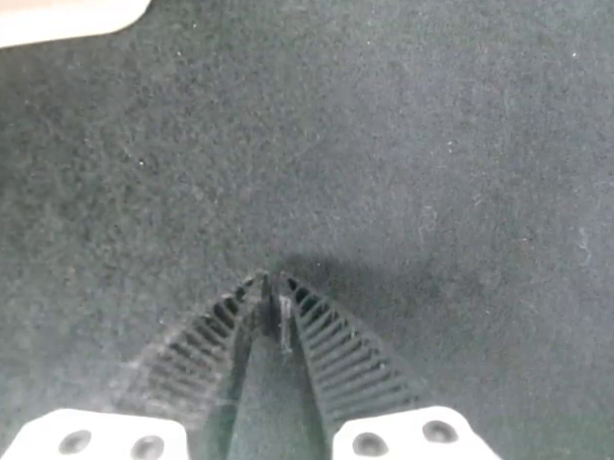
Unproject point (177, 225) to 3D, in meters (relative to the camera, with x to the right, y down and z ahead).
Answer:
(-0.038, -0.001, 0.130)

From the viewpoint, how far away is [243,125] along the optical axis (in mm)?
132

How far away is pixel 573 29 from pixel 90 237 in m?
0.164

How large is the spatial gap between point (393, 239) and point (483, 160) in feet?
0.126

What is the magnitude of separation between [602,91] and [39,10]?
0.172 meters

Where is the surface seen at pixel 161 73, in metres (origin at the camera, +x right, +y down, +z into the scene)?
(-0.042, -0.045, 0.128)

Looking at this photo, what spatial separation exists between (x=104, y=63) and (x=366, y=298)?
0.336ft

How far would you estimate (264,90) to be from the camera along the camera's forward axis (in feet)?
0.434

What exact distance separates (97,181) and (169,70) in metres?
0.038

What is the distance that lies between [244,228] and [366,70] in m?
0.061

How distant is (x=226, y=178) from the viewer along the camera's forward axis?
132 millimetres

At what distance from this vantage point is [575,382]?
0.141m

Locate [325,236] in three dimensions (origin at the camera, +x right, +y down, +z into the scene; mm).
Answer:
(6, 2, 136)

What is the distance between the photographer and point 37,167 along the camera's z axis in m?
0.124

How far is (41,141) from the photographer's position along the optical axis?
124 millimetres

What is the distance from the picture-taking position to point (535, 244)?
0.142 meters

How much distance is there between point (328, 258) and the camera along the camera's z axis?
0.136 meters

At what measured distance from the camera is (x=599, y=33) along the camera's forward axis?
0.483ft
